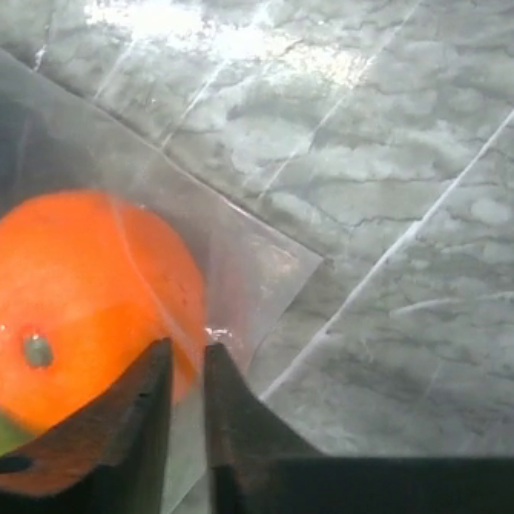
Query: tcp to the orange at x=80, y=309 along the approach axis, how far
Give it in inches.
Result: 0.3 in.
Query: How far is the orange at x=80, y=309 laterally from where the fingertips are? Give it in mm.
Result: Left by 25 mm.
